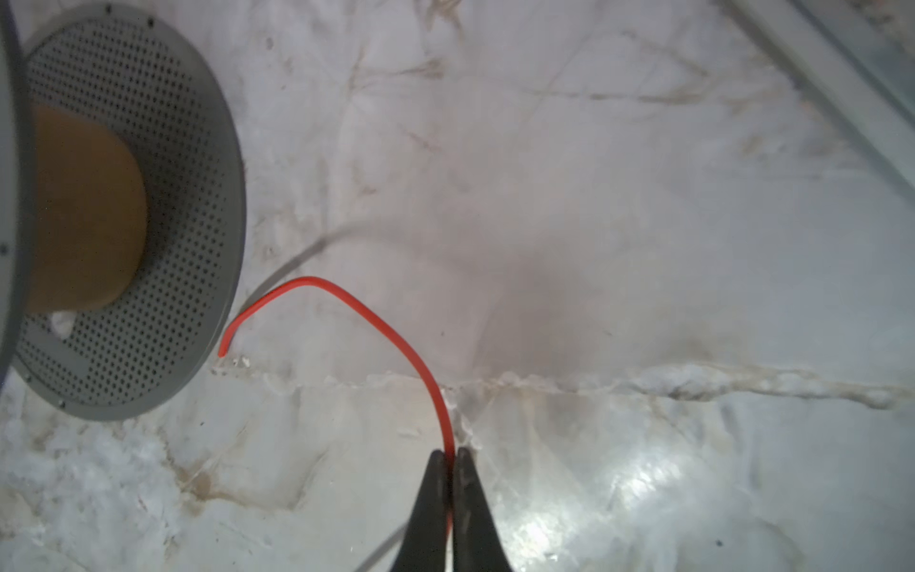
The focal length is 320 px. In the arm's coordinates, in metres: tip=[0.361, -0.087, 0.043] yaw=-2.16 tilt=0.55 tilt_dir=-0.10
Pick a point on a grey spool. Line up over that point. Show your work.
Grey spool: pixel (112, 68)
Where the gripper would land: (468, 424)
Gap right in the image ≈ -0.186 m
Gap up in the image ≈ 0.156 m
Image right, in the arm's axes = (cos(yaw), sin(yaw)) = (cos(-2.16), sin(-2.16)) = (-0.556, -0.831)
Image up, in the arm's axes = (-sin(yaw), cos(yaw)) = (0.831, -0.556)
Move = gap right · image right + gap up · image up = -0.186 · (-0.556, -0.831) + 0.156 · (0.831, -0.556) = (0.233, 0.068) m
Goal = tip + move = (0.361, -0.087) + (0.233, 0.068) = (0.594, -0.019) m
Length of the move = √(0.233² + 0.068²) = 0.243 m
Lined up before the move (within 0.02 m)? 0.243 ≥ 0.02, so no
